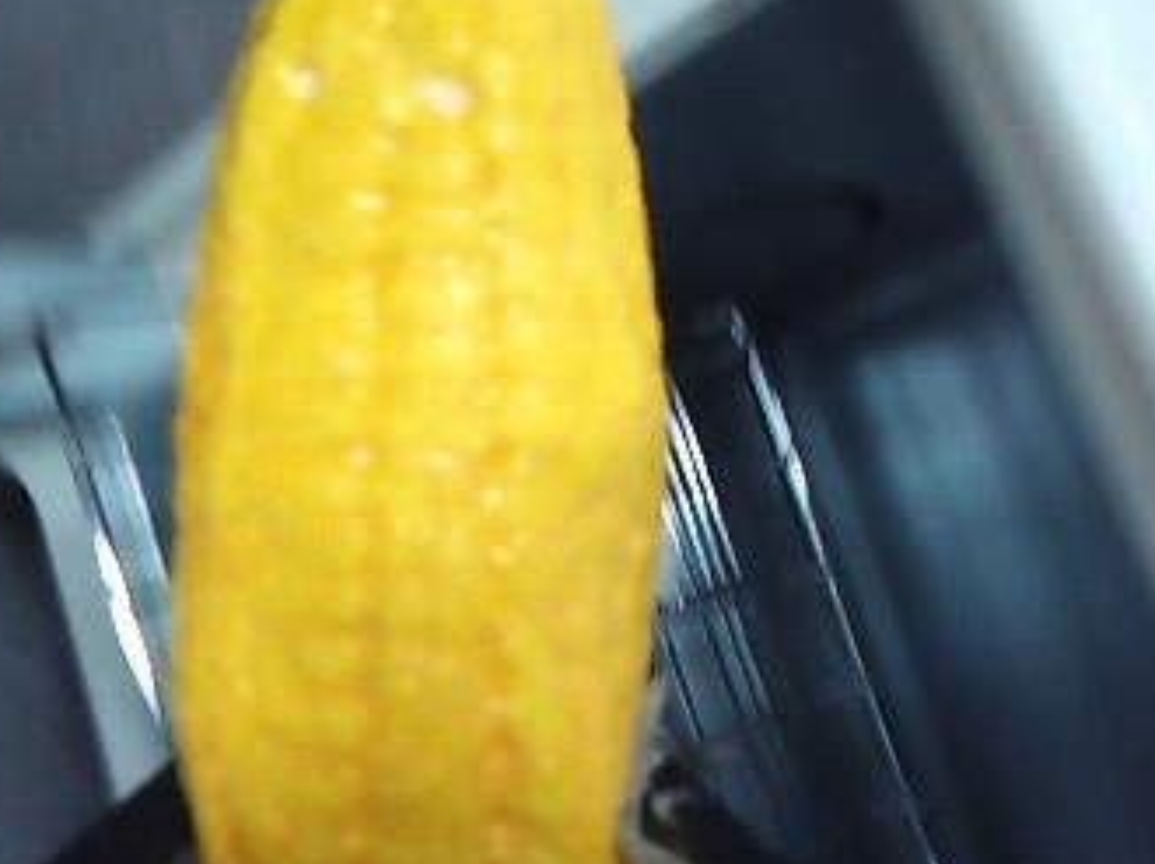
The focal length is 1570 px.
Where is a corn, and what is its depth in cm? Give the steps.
Pixel: (418, 491)
Edges: (173, 584), (656, 584)
Span in pixels = 656 - 173 = 483 px
Real span ≈ 3.2 cm
Distance = focal length × real span / span in pixels = 1570 × 3.2 / 483 = 10.4 cm
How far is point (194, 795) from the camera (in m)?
0.107
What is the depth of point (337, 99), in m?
0.099
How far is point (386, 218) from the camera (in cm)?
9.7
